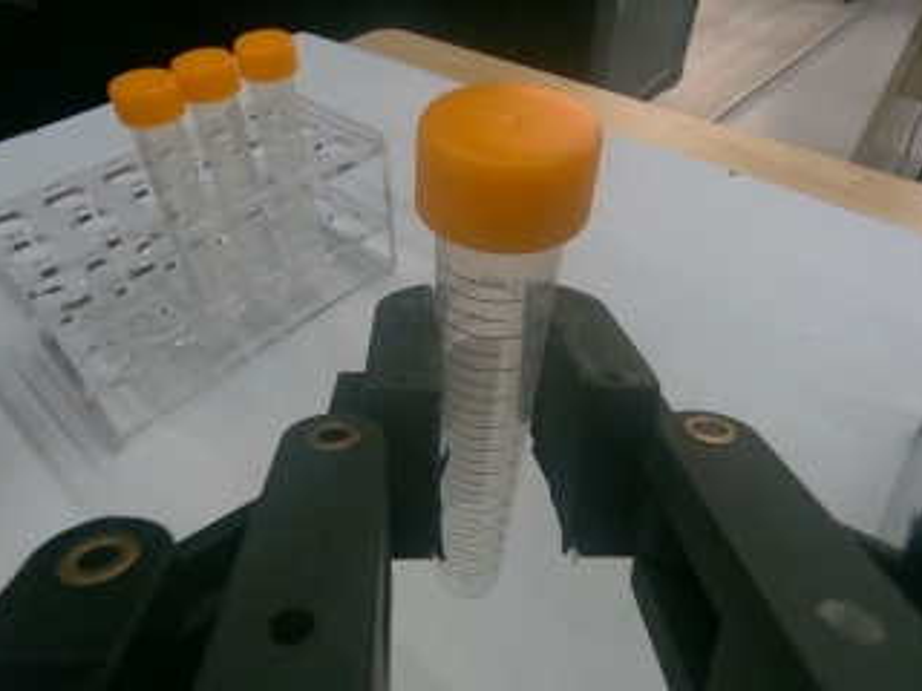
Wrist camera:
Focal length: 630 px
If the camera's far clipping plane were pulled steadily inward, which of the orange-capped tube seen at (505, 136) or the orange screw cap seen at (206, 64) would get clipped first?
The orange screw cap

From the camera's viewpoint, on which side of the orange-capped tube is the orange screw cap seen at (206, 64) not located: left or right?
Right

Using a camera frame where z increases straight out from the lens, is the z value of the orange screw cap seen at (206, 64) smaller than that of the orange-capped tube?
No

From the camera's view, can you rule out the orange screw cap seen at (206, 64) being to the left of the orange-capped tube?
No

